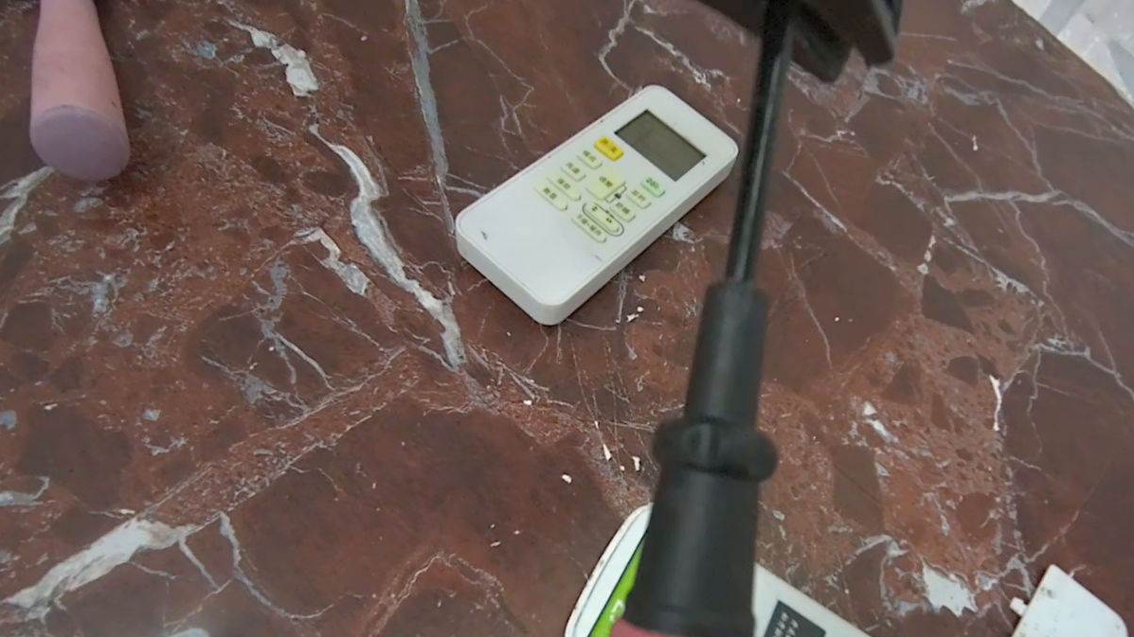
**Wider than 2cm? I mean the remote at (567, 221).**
Yes.

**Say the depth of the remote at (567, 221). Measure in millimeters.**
254

